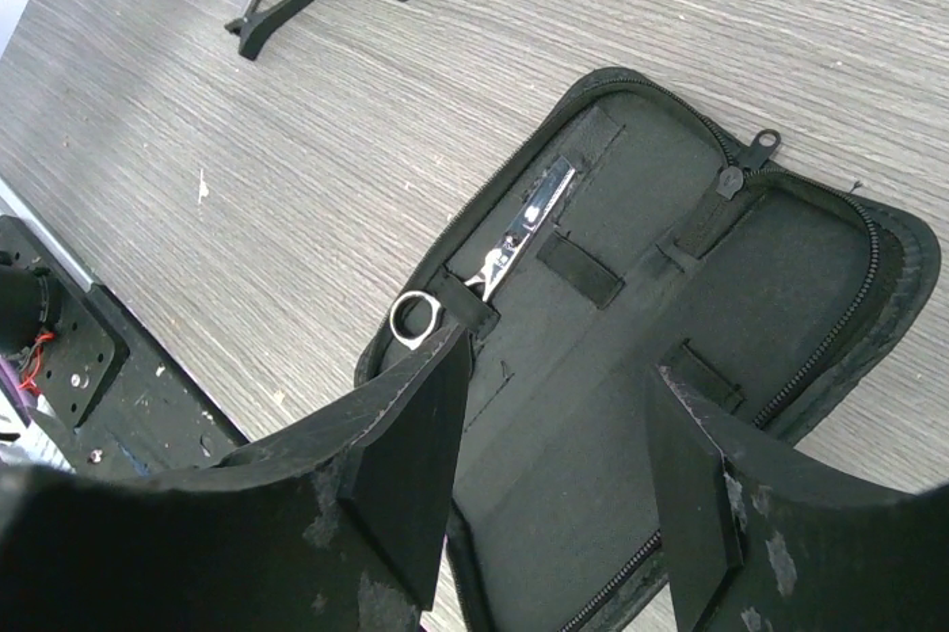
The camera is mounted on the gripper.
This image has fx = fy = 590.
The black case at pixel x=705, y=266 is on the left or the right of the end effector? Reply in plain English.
Right!
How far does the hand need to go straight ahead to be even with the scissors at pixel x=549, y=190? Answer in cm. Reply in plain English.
14 cm in the pointing direction.
